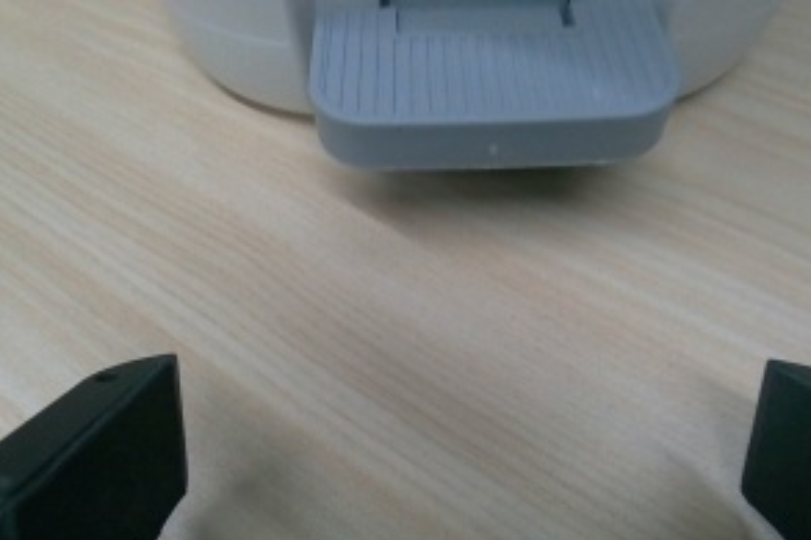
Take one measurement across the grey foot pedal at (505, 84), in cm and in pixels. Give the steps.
True size ≈ 6.5 cm
Edges: (311, 84), (676, 84)
Apparent size = 676 - 311 = 365 px
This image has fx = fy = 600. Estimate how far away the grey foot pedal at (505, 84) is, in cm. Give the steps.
Distance = focal length * true size / apparent size = 600 * 6.5 / 365 = 10.7 cm
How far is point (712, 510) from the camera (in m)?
0.101
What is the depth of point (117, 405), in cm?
6.7
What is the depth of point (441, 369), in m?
0.115
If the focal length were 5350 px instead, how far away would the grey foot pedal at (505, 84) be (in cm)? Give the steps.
Distance = focal length * true size / apparent size = 5350 * 6.5 / 365 = 95.3 cm
